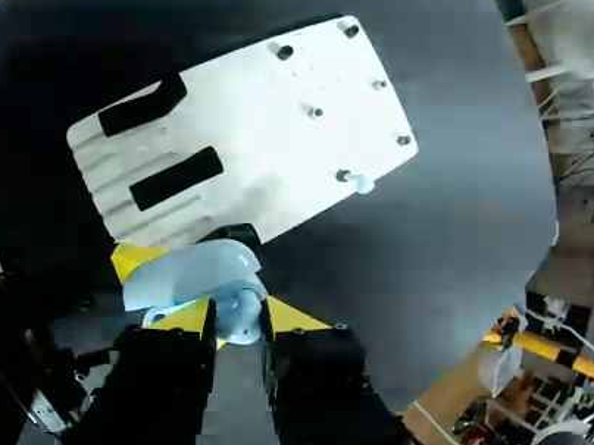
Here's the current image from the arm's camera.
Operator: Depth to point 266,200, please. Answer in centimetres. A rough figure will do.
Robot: 26 cm.
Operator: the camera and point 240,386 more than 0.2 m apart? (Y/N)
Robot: Y.
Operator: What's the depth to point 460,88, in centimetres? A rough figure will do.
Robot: 34 cm.
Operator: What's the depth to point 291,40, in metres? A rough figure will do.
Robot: 0.25 m.
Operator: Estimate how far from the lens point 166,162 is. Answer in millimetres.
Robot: 224 mm.
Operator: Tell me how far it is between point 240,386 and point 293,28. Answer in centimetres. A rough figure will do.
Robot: 35 cm.
